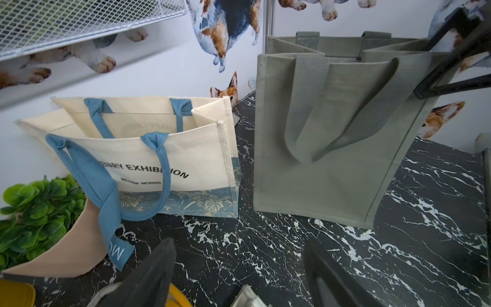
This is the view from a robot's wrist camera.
(1) If you cut the photo in half but wanted to keep the green plant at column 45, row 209, which half would you keep, right or left? Format: JSON
Solution: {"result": "left"}
(2) Would someone who claims the green plant lies left of the image centre be mistaken? Format: JSON
Solution: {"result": "no"}
(3) Suppose a toy car drives from the bag at column 341, row 115 straight to the photo's right side. Does it have to cross the middle of the photo? Format: JSON
Solution: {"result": "no"}
